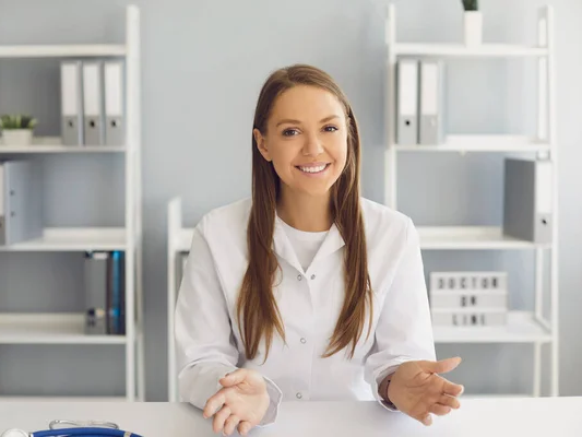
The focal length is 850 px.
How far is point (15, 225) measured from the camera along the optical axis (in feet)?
9.88

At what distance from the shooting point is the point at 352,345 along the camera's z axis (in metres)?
1.61

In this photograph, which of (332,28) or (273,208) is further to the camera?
(332,28)

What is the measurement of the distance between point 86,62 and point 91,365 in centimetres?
119

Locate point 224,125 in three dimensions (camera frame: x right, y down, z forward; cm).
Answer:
(-26, -36, 326)

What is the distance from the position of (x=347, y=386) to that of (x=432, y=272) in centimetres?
162

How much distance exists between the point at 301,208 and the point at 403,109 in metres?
1.39

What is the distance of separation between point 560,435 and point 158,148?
2318 millimetres

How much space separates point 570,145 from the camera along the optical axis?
10.8ft

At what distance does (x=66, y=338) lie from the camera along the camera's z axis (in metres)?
3.05

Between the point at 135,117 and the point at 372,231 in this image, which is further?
the point at 135,117

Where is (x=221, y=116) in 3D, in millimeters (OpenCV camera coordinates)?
(-268, -391, 3259)

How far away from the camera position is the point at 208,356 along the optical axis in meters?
1.55

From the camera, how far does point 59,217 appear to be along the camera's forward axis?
3280 millimetres

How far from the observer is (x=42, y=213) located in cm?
325

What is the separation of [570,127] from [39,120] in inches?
80.4

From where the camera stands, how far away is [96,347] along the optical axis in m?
3.34

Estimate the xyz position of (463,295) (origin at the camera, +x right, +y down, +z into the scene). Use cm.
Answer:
(63, 28, 310)

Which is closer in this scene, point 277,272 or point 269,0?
point 277,272

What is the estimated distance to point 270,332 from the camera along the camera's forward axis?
159cm

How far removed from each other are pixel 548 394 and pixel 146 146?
72.0 inches
